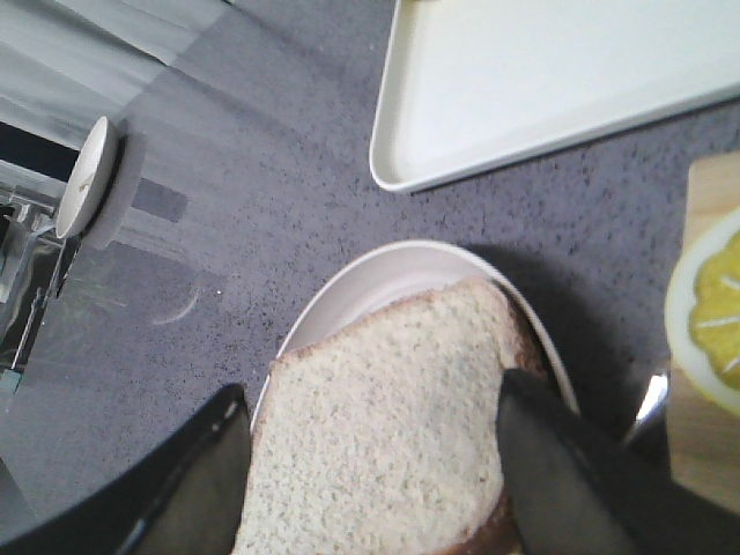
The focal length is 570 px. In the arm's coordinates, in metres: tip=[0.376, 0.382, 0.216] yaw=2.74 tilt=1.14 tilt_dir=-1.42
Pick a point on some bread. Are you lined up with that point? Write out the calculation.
Bread: at (376, 453)
Where the gripper would land, going straight down: (635, 475)
Gap right in the image ≈ -0.054 m
Gap up in the image ≈ 0.007 m
Image right, in the arm's axes = (cos(yaw), sin(yaw)) = (cos(2.74), sin(2.74)) = (-0.920, 0.391)
Image up, in the arm's axes = (-sin(yaw), cos(yaw)) = (-0.391, -0.920)
Move = gap right × image right + gap up × image up = -0.054 × (-0.920, 0.391) + 0.007 × (-0.391, -0.920) = (0.047, -0.028) m
New position = tip + move = (0.376, 0.382) + (0.047, -0.028) = (0.423, 0.354) m
Length of the move = √(0.047² + (-0.028)²) = 0.055 m
Lined up (within 0.02 m)? 0.055 ≥ 0.02, so no
